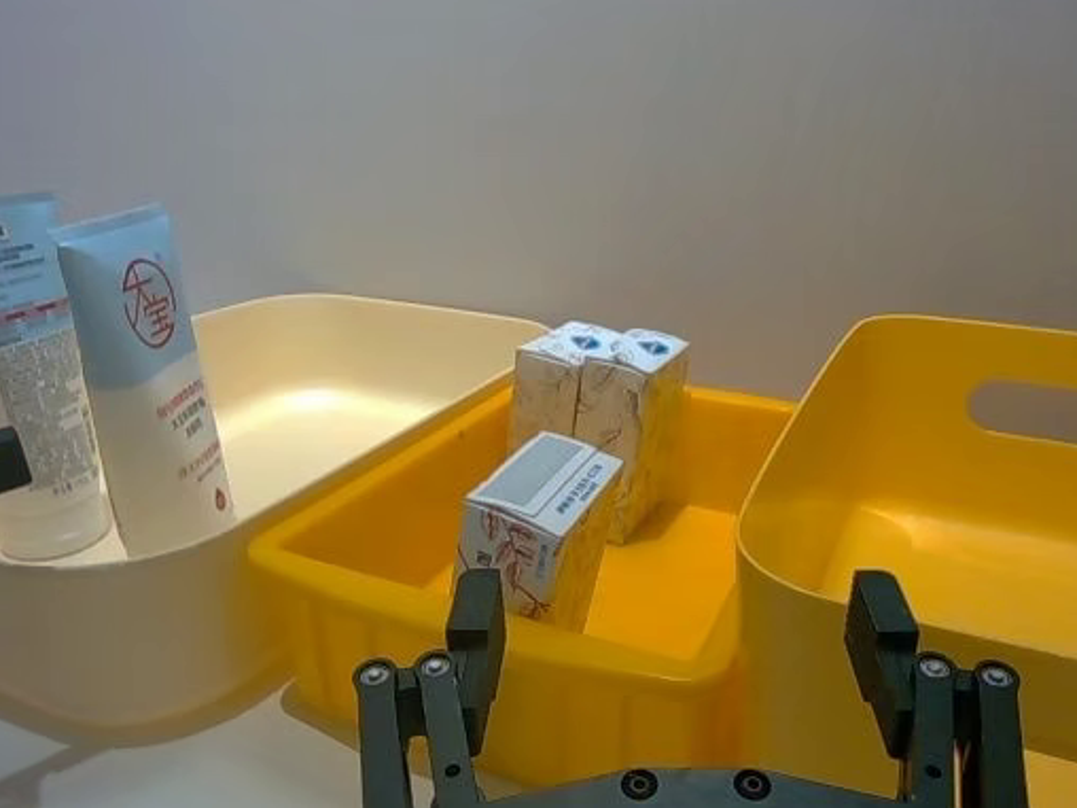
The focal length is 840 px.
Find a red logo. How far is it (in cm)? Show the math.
Pixel: (149, 297)
Endpoints: (149, 259), (149, 346)
Size in the image = 346 - 259 = 87 px
True size ≈ 3.8 cm
Depth = focal length × true size / size in the image = 840 × 3.8 / 87 = 36.7 cm
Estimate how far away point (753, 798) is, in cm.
11.9
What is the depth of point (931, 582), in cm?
42.1
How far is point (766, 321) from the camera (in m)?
0.511
